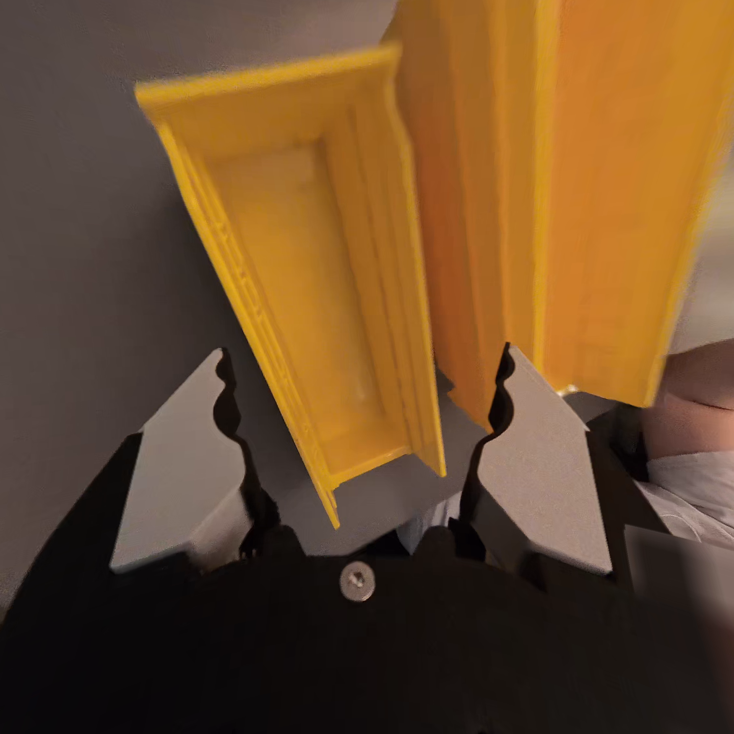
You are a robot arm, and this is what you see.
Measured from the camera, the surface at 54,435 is 24.4 centimetres away.
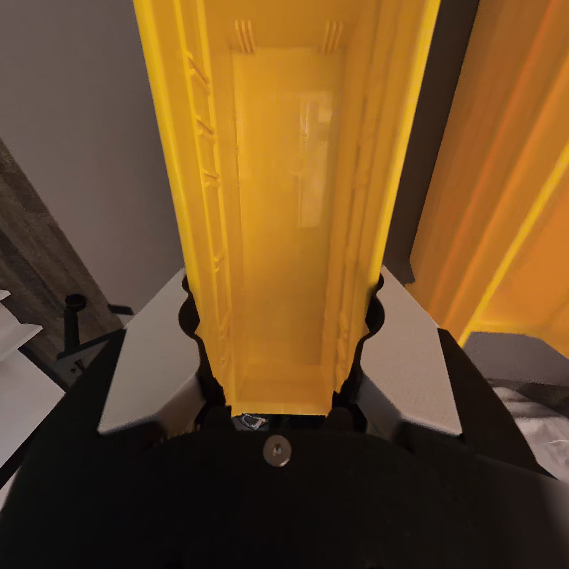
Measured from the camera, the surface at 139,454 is 5.3 centimetres away.
